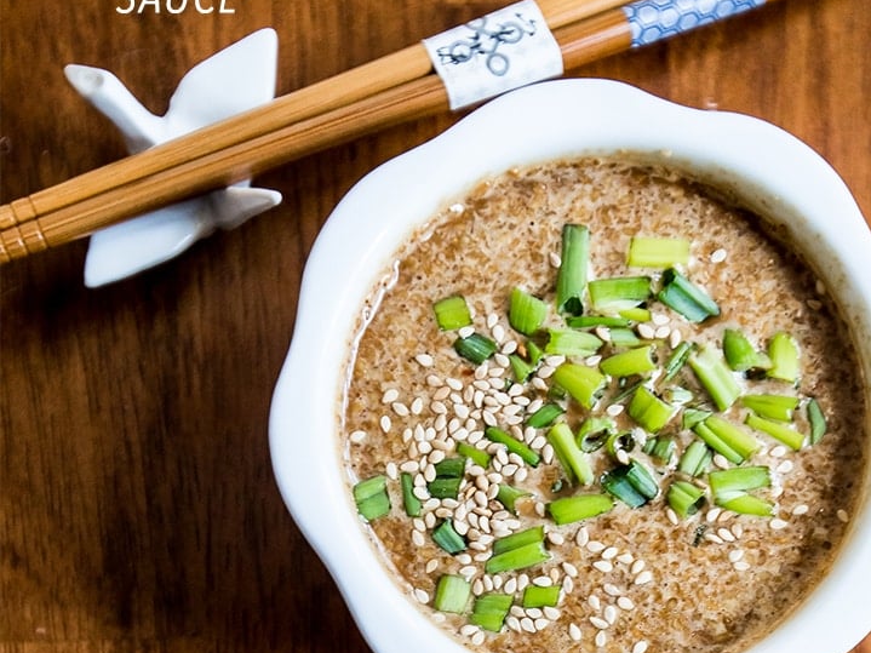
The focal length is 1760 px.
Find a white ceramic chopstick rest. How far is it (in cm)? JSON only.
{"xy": [183, 114], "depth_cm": 30.2}
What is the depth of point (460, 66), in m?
0.294
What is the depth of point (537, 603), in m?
0.286
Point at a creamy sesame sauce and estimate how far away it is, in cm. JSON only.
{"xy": [620, 550], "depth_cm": 28.6}
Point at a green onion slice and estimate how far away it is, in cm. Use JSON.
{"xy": [573, 269], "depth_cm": 28.5}
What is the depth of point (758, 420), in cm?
28.6
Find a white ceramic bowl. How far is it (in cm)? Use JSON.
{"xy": [757, 189], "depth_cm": 28.1}
